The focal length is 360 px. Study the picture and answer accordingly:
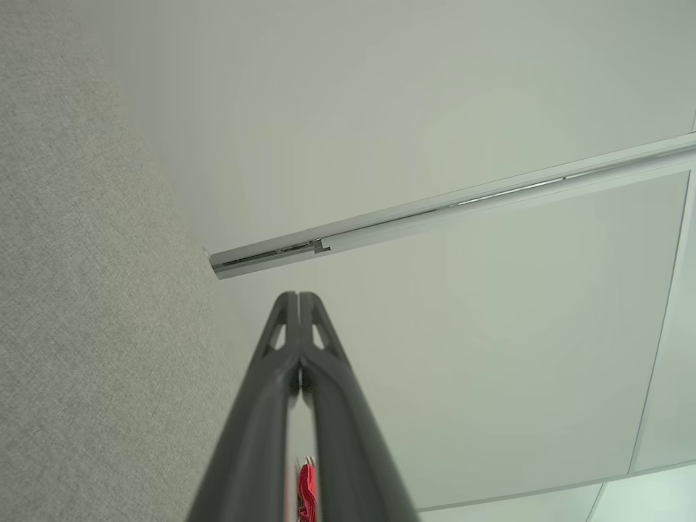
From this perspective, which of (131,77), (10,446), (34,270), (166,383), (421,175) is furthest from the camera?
(421,175)

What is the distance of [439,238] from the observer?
2.607 feet

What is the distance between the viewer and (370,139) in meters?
0.692

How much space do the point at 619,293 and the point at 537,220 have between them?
0.331 m

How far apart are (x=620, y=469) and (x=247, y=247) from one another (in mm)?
1505

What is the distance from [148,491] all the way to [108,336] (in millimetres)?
109

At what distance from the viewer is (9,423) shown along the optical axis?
137 mm

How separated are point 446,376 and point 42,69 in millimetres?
995

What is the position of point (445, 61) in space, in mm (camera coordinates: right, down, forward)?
(170, -351, 656)

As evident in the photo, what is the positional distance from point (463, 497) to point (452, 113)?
49.50 inches

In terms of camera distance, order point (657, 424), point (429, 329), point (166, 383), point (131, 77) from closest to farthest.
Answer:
1. point (166, 383)
2. point (131, 77)
3. point (429, 329)
4. point (657, 424)

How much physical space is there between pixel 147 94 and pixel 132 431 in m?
0.587

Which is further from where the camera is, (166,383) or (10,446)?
(166,383)

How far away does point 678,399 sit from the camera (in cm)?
112.0

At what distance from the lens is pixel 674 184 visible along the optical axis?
82.0cm

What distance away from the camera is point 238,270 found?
2.483 ft

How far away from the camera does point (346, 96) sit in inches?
25.63

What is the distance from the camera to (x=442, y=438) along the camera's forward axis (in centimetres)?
108.4

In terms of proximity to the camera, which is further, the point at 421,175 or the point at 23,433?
the point at 421,175

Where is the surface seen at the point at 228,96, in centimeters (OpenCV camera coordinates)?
(-20.9, -29.0, 61.3)

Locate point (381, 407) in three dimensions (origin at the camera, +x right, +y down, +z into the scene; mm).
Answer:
(94, 413, 989)

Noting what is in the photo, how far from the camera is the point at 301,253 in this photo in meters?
0.764

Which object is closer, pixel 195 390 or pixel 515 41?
pixel 195 390
